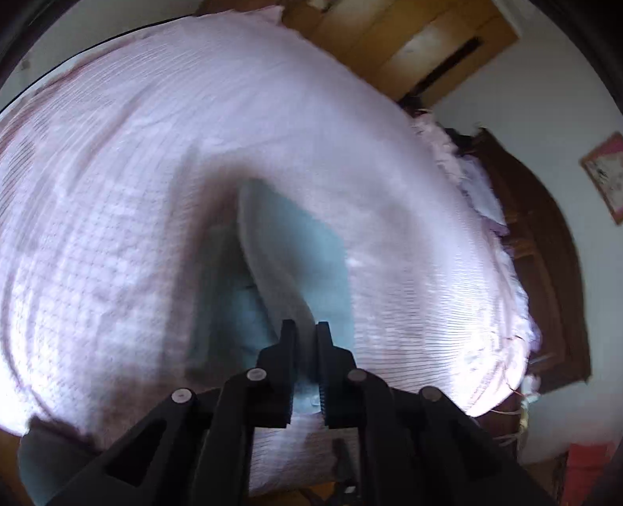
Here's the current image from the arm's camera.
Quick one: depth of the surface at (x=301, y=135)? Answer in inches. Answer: Around 16.9 inches.
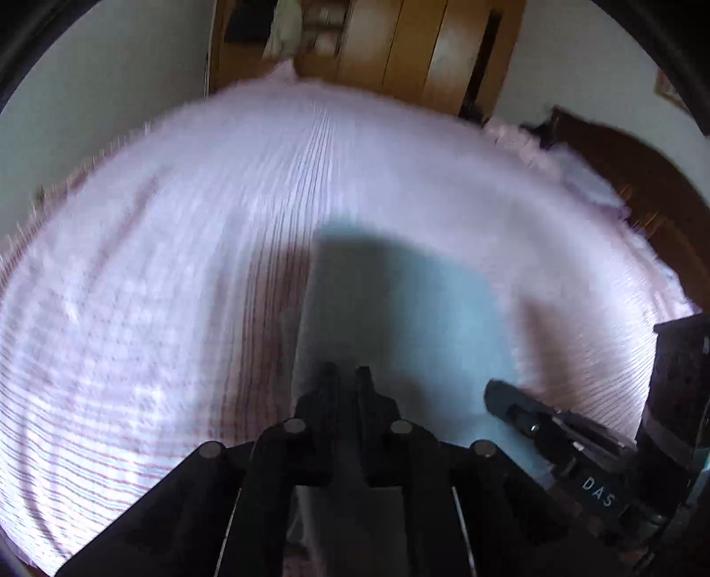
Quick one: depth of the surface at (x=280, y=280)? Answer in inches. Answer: Around 8.2 inches.
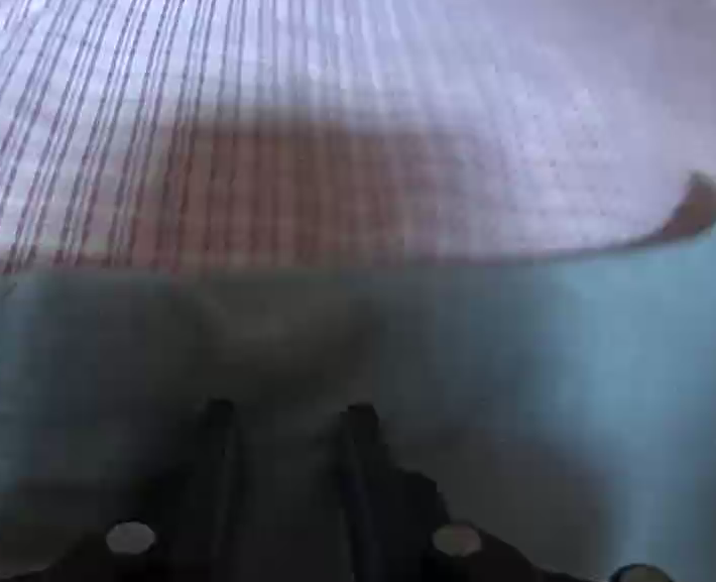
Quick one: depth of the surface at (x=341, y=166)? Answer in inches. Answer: Around 8.2 inches.
